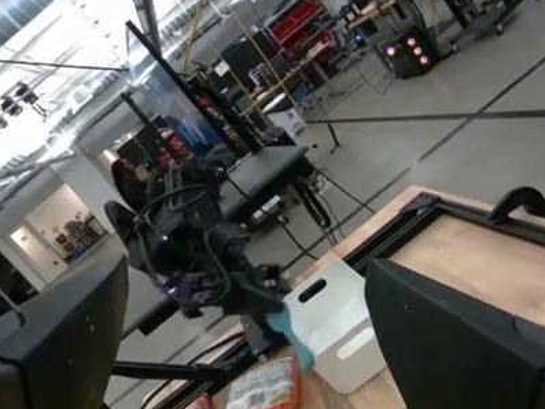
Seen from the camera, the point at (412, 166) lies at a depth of 3.19 metres.
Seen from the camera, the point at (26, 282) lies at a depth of 4.36 metres.
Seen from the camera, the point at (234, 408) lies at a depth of 0.68 metres.
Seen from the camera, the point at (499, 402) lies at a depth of 0.07 metres.
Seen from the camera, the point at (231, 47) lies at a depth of 4.85 metres.
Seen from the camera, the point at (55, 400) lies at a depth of 0.06 metres.
